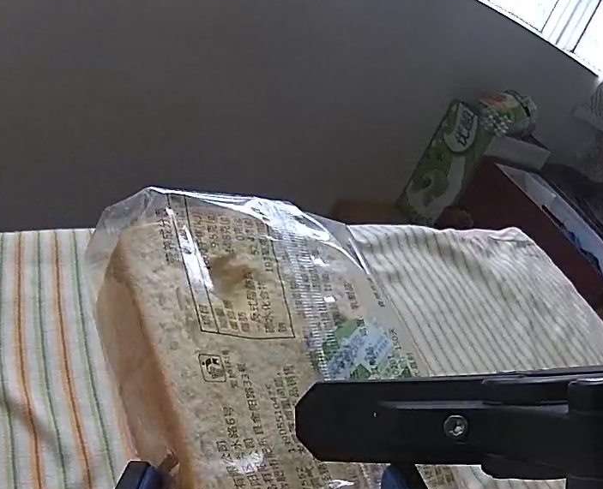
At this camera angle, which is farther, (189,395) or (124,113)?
(124,113)

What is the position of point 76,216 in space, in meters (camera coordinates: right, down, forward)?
(-0.325, -0.050, 0.723)

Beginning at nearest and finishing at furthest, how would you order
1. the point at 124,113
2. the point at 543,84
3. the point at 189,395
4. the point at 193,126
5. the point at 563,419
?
the point at 563,419
the point at 189,395
the point at 124,113
the point at 193,126
the point at 543,84

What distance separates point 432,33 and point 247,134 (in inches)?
13.51

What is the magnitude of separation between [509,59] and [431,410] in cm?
95.8

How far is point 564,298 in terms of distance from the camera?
0.398 m

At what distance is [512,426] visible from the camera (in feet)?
0.283

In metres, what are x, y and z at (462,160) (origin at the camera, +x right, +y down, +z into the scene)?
(0.285, -0.156, 0.904)

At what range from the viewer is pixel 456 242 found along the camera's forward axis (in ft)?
1.295

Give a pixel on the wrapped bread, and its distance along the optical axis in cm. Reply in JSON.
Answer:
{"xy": [248, 402], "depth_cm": 11.7}

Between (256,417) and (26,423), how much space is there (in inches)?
4.31

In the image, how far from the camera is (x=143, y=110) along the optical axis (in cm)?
67.2

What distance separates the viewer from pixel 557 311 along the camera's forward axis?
374 millimetres

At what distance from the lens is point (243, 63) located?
697 millimetres

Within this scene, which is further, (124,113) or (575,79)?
(575,79)

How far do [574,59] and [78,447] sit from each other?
1135 millimetres

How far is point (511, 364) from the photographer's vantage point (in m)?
0.312

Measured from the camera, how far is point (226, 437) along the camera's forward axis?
10.8 cm
